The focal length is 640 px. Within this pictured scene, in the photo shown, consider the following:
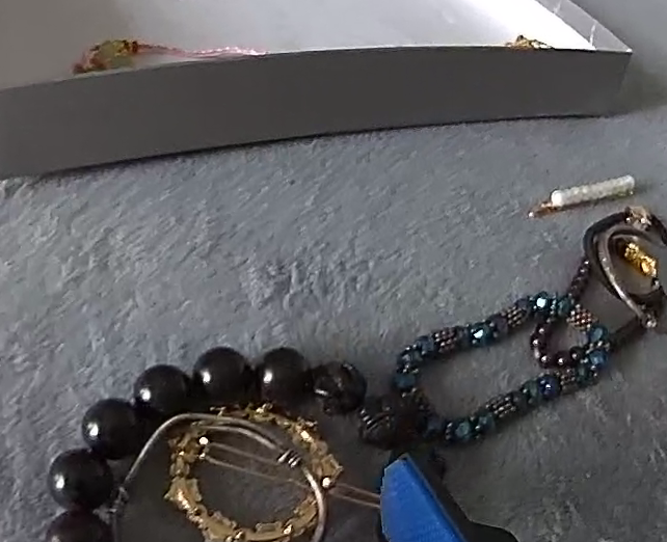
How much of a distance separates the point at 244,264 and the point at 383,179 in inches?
2.61

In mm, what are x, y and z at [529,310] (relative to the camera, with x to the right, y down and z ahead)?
(61, 11, 191)

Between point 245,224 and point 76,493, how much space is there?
101mm

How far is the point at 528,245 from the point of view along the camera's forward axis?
0.218 meters

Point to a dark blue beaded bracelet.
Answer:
(489, 372)

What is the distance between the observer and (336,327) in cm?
17.7

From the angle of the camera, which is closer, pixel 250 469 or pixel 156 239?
pixel 250 469

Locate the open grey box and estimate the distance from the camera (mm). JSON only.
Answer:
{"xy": [292, 112], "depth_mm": 218}

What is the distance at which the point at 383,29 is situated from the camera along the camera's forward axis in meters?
0.311

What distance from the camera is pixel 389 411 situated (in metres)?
0.151

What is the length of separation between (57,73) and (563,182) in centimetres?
21.3

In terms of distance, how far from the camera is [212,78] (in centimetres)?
19.2

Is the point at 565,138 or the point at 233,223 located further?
the point at 565,138

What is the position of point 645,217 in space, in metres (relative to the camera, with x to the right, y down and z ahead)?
(0.131, -0.022, 0.243)

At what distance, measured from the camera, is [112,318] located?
16.4cm

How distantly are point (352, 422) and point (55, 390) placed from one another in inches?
2.96

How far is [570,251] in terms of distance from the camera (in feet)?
0.728

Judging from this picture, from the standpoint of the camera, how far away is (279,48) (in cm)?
27.9

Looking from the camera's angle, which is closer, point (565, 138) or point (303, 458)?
point (303, 458)
